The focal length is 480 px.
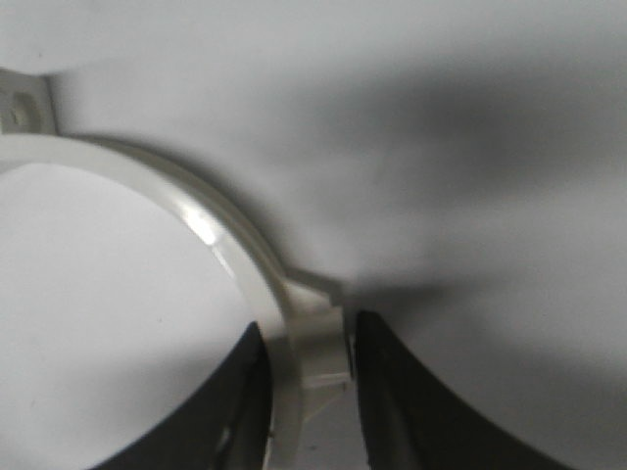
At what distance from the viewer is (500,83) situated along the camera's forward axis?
4.28 inches

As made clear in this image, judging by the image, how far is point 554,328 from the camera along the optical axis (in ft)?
0.38

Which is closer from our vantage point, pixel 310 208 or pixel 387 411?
pixel 387 411

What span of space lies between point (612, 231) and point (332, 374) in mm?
71

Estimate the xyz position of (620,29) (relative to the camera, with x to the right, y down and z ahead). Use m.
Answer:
(0.067, -0.042, 0.105)

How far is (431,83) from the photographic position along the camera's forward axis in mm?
110

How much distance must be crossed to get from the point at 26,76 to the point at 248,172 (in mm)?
55

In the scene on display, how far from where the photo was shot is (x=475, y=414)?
7.3 cm

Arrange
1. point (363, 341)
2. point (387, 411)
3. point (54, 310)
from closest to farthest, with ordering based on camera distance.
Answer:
point (387, 411)
point (363, 341)
point (54, 310)

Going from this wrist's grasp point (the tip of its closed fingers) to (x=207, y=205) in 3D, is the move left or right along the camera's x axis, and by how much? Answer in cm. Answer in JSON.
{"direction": "left", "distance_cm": 2.5}

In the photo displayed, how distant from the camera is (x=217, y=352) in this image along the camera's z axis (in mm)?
124

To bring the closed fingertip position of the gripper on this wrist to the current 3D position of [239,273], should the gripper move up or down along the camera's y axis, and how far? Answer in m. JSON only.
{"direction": "up", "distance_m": 0.021}

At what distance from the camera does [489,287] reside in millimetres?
115

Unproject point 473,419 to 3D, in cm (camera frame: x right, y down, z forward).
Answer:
(2.4, 2.9, 7.1)

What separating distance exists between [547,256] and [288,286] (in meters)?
0.06

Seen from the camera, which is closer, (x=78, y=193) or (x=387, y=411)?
(x=387, y=411)

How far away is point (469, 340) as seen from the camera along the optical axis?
0.382ft

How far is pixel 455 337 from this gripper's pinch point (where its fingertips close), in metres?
0.03

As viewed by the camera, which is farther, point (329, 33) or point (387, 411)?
point (329, 33)

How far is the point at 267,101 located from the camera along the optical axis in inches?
4.49

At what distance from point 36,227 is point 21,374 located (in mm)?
41

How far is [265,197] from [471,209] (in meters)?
0.05

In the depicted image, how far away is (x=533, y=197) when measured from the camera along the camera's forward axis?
11.1 cm

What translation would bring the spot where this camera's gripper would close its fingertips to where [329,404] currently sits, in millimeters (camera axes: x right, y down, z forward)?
(2, 13, 3)

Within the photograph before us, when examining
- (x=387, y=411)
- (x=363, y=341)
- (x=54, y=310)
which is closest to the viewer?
(x=387, y=411)

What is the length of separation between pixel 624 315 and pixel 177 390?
11.0 centimetres

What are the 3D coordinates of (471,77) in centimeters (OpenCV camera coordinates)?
(3.6, -3.3, 10.9)
